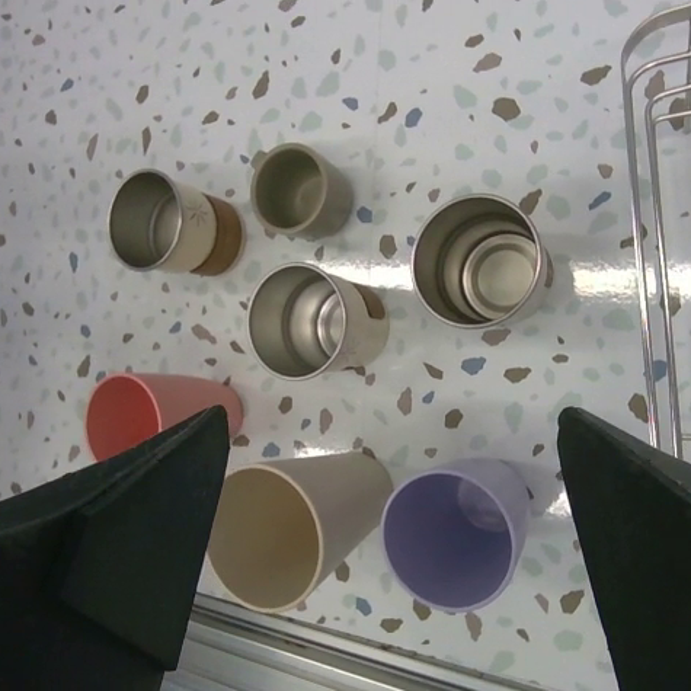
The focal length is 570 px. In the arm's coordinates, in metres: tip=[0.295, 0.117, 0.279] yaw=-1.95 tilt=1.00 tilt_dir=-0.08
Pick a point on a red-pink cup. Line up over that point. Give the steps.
Red-pink cup: pixel (131, 406)
Spot straight below the gripper: (553, 397)
Error right in the image ≈ -0.310 m
Error up in the image ≈ -0.009 m
Image right, in the arm's axes = (cos(yaw), sin(yaw)) = (cos(-1.95), sin(-1.95)) = (-0.370, -0.929)
Image up, in the arm's axes = (-sin(yaw), cos(yaw)) = (0.929, -0.370)
Move = error right × image right + error up × image up = -0.310 × (-0.370, -0.929) + (-0.009) × (0.929, -0.370) = (0.106, 0.291) m
Goal = tip + move = (0.295, 0.117) + (0.106, 0.291) = (0.401, 0.408) m
Length of the move = √(0.106² + 0.291²) = 0.310 m
Lined up to begin with (within 0.02 m)? 0.310 ≥ 0.02, so no
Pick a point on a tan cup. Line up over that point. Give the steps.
Tan cup: pixel (202, 221)
Spot straight below the gripper: (553, 397)
Error right in the image ≈ -0.253 m
Error up in the image ≈ 0.134 m
Image right, in the arm's axes = (cos(yaw), sin(yaw)) = (cos(-1.95), sin(-1.95)) = (-0.370, -0.929)
Image up, in the arm's axes = (-sin(yaw), cos(yaw)) = (0.929, -0.370)
Move = error right × image right + error up × image up = -0.253 × (-0.370, -0.929) + 0.134 × (0.929, -0.370) = (0.218, 0.185) m
Goal = tip + move = (0.295, 0.117) + (0.218, 0.185) = (0.513, 0.302) m
Length of the move = √(0.218² + 0.185²) = 0.286 m
Lined up to begin with (within 0.02 m)? 0.286 ≥ 0.02, so no
